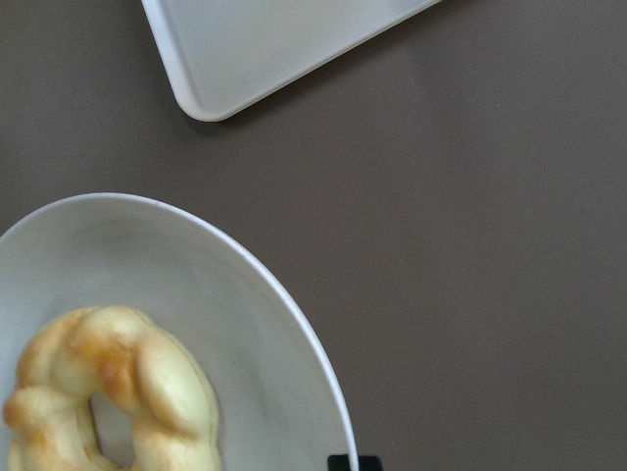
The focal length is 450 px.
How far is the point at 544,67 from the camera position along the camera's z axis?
0.281 meters

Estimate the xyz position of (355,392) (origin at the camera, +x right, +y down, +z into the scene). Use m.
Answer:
(0.030, 0.114, 0.326)

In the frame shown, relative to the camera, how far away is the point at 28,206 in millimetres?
434

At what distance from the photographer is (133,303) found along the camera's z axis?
0.188 m

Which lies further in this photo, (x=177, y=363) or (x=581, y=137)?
(x=581, y=137)

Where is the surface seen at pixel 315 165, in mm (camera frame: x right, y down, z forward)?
(2, -51, 334)

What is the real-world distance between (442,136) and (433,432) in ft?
0.656

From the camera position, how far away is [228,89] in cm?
35.6

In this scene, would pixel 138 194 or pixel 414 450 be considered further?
pixel 138 194

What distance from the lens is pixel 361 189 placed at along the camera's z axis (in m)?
0.322

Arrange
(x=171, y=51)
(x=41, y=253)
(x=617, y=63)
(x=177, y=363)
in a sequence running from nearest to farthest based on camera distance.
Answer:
(x=177, y=363) → (x=41, y=253) → (x=617, y=63) → (x=171, y=51)

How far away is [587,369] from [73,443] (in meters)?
0.281

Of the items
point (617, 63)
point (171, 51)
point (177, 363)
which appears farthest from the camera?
point (171, 51)

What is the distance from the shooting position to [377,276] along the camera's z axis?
0.319 metres

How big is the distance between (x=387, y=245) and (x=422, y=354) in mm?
78

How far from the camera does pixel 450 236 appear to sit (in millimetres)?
302

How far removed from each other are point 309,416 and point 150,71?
329mm

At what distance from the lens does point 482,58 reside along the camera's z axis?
0.964 feet

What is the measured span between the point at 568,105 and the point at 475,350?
0.541ft

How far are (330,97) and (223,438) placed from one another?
0.239 m

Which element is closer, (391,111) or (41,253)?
(41,253)

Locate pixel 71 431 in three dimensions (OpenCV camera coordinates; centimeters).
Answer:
(-10.0, 8.1, 18.5)

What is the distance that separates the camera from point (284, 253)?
343 mm
